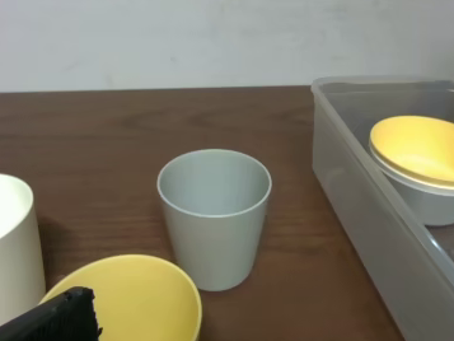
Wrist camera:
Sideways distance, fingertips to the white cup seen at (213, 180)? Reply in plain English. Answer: Seen from the wrist camera, the white cup seen at (213, 180) is offset from the fingertips by 2.2in left.
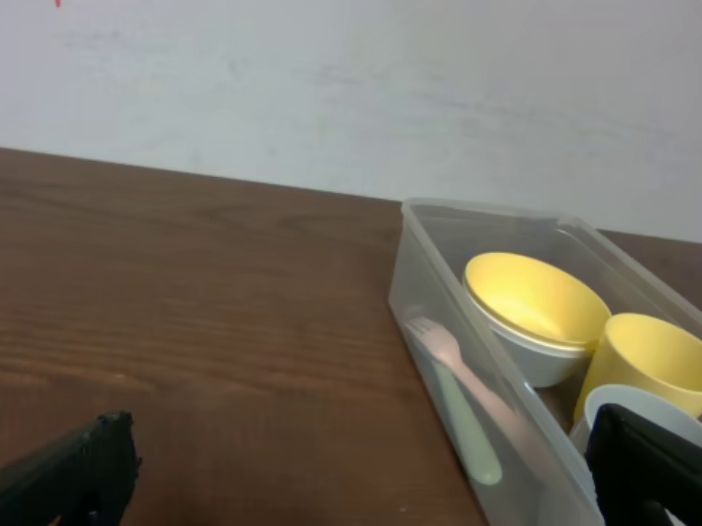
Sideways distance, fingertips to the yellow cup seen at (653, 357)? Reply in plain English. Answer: Seen from the wrist camera, the yellow cup seen at (653, 357) is offset from the fingertips by 8.3in right.
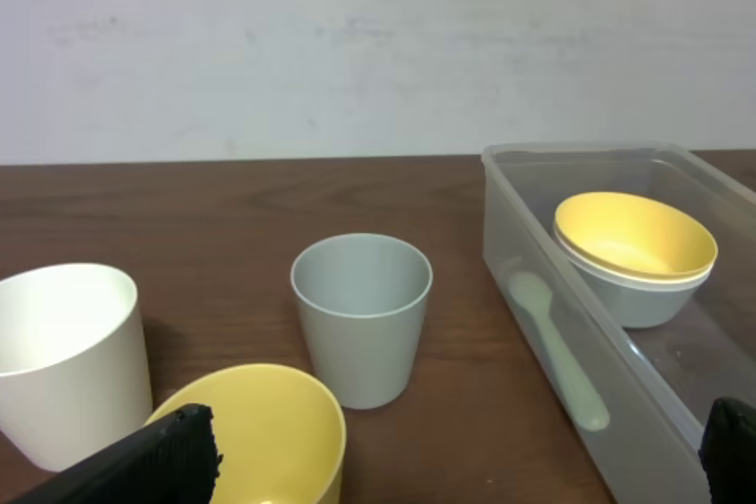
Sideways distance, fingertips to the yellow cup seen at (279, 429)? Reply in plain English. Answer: Seen from the wrist camera, the yellow cup seen at (279, 429) is offset from the fingertips by 3.0in left.
